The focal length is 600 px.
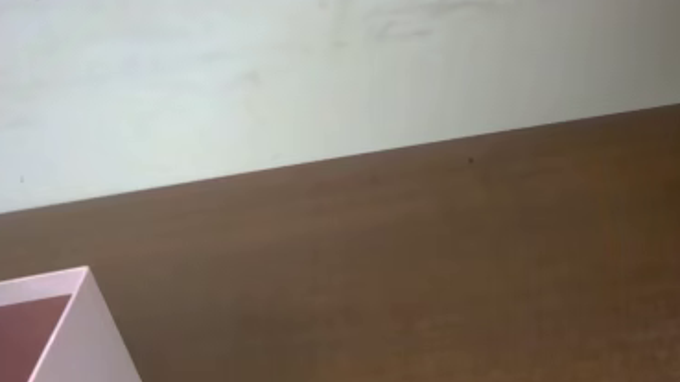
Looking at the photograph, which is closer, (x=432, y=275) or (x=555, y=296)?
(x=555, y=296)

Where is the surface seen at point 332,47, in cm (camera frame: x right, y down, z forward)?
(-0.7, -13.8, 58.2)

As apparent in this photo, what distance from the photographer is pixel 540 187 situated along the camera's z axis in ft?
1.654

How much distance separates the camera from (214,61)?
0.588 m

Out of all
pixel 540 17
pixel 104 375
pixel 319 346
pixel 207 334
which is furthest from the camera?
pixel 540 17

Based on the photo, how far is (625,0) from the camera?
0.564 m

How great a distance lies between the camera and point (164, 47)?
22.90 inches

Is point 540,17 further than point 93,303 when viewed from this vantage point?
Yes

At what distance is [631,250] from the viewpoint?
0.404m

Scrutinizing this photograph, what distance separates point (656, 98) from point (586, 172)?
0.169 meters

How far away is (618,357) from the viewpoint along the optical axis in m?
0.321

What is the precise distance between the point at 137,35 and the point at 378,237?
0.306m

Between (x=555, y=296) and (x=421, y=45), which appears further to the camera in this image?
(x=421, y=45)

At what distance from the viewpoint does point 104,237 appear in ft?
1.831

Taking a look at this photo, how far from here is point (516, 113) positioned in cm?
61.4

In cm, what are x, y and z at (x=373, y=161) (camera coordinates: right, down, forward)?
(3.4, -2.9, 60.5)

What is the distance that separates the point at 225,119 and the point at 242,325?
27.2 centimetres

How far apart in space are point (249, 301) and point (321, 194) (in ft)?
0.525

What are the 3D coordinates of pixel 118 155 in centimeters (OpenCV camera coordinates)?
(-23.1, -3.6, 63.3)

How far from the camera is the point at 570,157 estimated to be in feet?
1.773

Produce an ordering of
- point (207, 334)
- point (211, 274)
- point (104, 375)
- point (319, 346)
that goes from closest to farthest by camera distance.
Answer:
1. point (104, 375)
2. point (319, 346)
3. point (207, 334)
4. point (211, 274)

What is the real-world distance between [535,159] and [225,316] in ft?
1.030

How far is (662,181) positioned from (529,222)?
12.1cm
